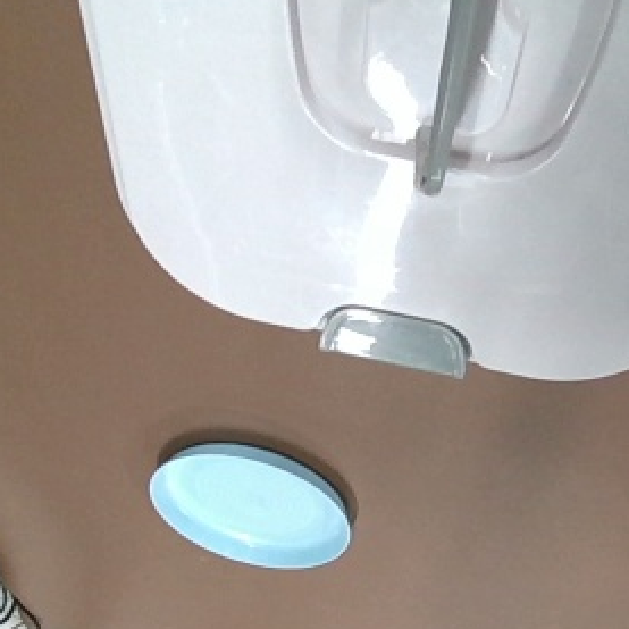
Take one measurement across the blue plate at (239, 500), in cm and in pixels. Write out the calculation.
Actual span ≈ 18.2 cm
Opposite edges: (150, 485), (350, 525)
Span in pixels = √((350 - 150)² + (525 - 485)²) = 204 px
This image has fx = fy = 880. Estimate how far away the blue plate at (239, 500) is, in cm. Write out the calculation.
Distance from the camera = focal length × actual span / span in pixels = 880 × 18.2 / 204 = 78.5 cm
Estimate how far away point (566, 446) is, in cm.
65.6
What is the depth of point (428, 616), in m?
0.919
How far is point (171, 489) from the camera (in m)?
0.785
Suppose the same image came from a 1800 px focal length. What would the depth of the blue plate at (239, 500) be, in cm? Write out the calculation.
Distance from the camera = focal length × actual span / span in pixels = 1800 × 18.2 / 204 = 160.6 cm
